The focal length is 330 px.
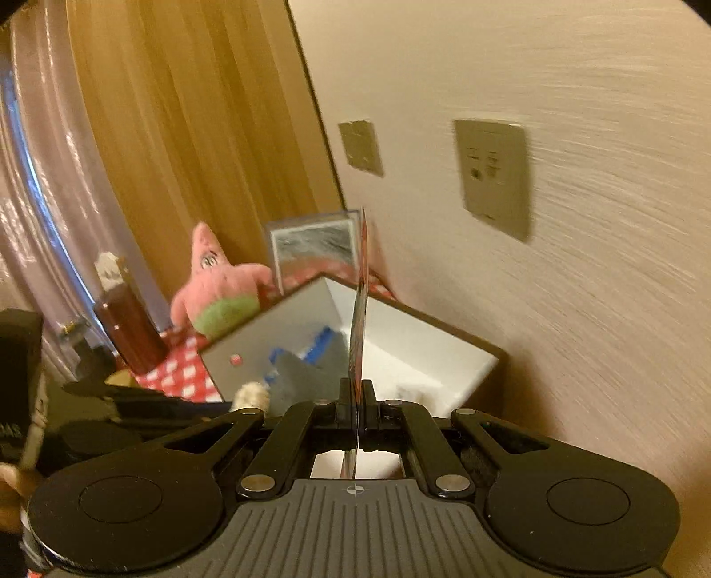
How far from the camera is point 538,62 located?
0.136 metres

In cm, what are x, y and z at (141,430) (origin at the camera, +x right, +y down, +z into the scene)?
(-11.4, 6.5, 14.3)

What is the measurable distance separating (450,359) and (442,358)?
1.5 centimetres

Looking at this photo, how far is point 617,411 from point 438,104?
0.295m

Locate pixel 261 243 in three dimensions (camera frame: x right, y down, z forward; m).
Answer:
(-0.219, -0.155, 0.768)

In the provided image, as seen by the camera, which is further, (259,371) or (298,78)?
(298,78)

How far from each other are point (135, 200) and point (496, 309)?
75.1 centimetres

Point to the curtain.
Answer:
(63, 118)

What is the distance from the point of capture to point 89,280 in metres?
1.370

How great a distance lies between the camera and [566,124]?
0.143 metres

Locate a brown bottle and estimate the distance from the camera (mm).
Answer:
[129, 329], 607 mm

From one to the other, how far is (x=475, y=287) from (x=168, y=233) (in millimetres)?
674

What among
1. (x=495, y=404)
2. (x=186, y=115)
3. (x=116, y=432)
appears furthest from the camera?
(x=186, y=115)

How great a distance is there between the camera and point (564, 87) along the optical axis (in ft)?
0.428

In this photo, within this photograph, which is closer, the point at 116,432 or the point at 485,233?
the point at 116,432

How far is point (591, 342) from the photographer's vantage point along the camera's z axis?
0.624ft

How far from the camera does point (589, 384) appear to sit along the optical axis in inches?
7.94

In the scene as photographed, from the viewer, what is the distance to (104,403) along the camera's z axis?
16.0cm

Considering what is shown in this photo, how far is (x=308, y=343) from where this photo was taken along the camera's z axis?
0.583 metres
